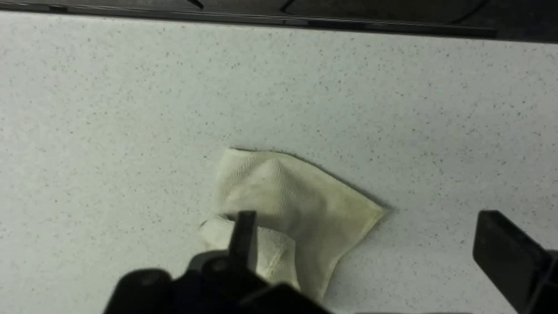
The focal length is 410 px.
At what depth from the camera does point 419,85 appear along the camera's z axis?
309 mm

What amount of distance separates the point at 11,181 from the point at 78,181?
0.067 m

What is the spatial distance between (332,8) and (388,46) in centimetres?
81.7

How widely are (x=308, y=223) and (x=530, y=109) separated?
0.195m

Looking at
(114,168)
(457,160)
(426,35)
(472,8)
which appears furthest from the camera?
(472,8)

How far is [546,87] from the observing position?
0.300 metres

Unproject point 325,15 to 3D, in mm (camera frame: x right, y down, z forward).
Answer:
(121, -366, 1065)

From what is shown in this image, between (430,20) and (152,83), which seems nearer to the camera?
(152,83)

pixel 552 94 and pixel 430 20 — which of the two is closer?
pixel 552 94

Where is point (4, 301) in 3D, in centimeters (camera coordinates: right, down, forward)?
(-30.3, 15.9, 44.7)

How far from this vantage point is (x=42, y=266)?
1.390ft

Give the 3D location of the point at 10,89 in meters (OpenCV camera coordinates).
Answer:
(-0.225, -0.056, 0.347)

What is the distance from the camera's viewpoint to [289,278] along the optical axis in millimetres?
303

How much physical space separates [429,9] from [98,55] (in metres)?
0.934

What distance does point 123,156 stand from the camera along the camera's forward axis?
1.182 feet

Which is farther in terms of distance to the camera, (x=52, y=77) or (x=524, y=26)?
(x=524, y=26)

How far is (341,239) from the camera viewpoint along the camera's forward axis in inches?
14.09

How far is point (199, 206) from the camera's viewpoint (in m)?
0.374

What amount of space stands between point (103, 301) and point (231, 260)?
384mm

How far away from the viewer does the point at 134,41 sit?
1.044 feet

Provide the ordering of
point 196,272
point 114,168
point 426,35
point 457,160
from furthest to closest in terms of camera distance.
1. point 114,168
2. point 457,160
3. point 426,35
4. point 196,272

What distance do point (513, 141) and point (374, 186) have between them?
113mm

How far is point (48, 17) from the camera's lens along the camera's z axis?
31.9 centimetres
